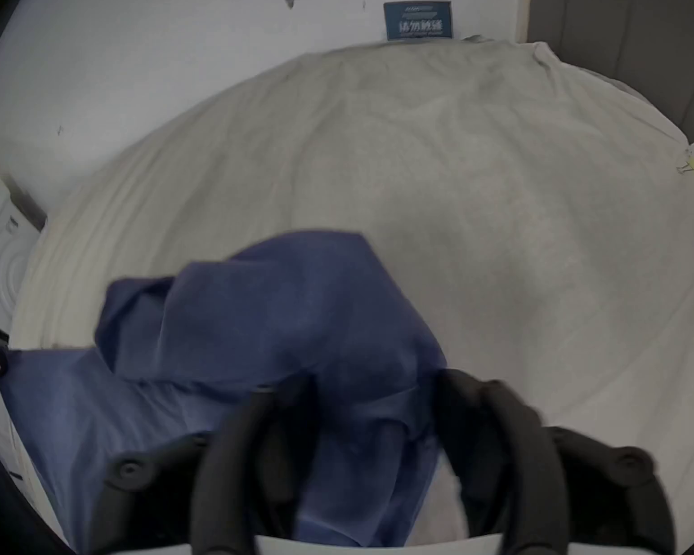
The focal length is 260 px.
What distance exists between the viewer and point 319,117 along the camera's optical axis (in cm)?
25.0

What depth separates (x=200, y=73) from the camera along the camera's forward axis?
48.4cm

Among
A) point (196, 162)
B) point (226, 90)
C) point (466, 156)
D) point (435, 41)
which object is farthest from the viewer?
point (226, 90)

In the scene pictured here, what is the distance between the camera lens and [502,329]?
0.11 m

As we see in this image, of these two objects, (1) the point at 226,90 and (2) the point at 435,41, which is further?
(1) the point at 226,90

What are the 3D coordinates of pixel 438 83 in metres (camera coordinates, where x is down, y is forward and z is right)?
(-0.241, 0.242, 0.107)

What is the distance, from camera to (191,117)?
0.43m

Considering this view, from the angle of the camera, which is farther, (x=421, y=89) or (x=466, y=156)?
(x=421, y=89)

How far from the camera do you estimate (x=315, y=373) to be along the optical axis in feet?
0.38

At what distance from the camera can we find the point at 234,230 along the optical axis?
189 mm

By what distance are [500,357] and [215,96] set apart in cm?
74.6

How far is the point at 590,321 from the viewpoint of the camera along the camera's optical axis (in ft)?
0.31

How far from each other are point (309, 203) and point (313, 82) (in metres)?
0.30

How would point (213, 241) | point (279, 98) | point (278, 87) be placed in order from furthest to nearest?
point (278, 87) > point (279, 98) > point (213, 241)

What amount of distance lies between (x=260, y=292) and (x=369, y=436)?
8.9 centimetres

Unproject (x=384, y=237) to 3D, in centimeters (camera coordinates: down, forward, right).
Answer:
(-2.4, 15.2, 2.2)

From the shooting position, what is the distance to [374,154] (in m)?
0.19

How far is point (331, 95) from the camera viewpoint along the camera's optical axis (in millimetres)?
280

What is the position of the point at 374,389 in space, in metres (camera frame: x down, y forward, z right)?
(0.051, 0.110, 0.012)

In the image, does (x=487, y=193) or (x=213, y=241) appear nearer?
(x=487, y=193)

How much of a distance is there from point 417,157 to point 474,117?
0.291 ft

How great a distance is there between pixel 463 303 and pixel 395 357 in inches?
1.78

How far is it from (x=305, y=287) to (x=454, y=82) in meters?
0.31
